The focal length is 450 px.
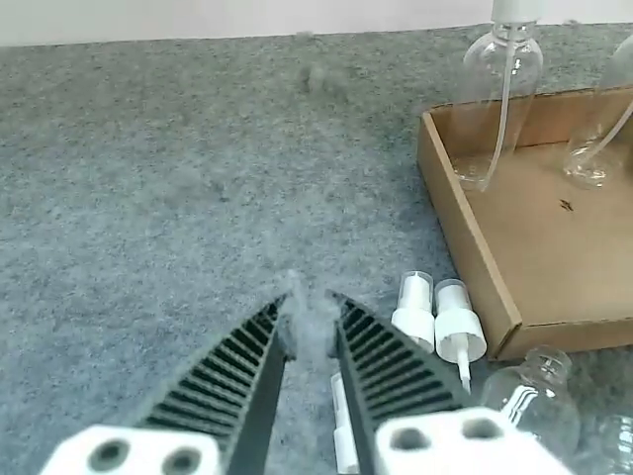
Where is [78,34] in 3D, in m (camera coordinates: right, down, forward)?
(-0.226, -0.193, 0.426)

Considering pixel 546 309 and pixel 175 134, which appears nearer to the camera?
pixel 546 309

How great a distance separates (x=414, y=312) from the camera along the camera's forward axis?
0.741 feet

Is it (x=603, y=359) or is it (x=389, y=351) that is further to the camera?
(x=603, y=359)

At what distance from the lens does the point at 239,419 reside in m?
0.09

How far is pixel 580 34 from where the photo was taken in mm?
395

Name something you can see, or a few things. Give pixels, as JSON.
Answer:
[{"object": "clear bottle", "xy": [606, 140]}]

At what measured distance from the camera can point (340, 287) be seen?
25.8 cm

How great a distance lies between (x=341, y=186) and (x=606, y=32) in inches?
11.62

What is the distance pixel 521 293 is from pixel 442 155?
89mm

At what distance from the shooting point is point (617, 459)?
198 millimetres

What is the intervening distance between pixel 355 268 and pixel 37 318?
0.19 meters

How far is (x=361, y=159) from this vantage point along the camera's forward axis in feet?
1.04

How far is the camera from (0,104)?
37.9cm

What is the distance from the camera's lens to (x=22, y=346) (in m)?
0.25

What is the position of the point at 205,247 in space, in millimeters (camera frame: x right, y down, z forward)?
(-69, 7, 280)

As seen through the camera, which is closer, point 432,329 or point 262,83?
point 432,329

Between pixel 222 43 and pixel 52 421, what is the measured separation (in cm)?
33.7
